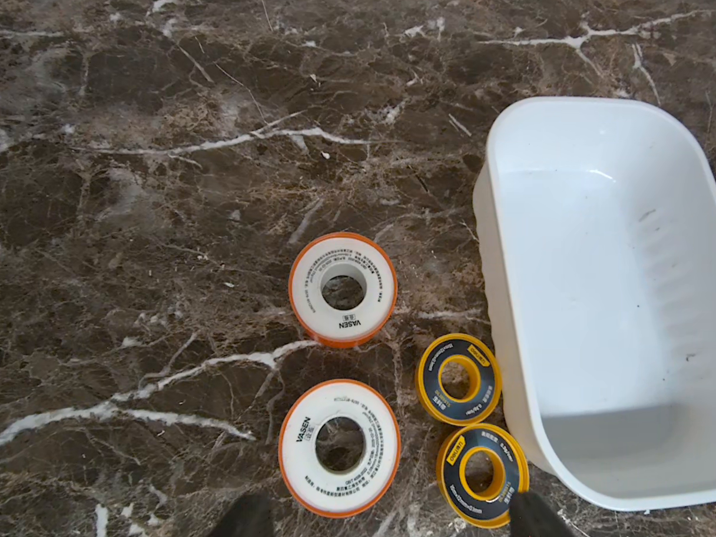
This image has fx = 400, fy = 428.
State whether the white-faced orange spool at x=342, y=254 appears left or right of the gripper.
left
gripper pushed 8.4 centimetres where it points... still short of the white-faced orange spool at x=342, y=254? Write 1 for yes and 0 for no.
1
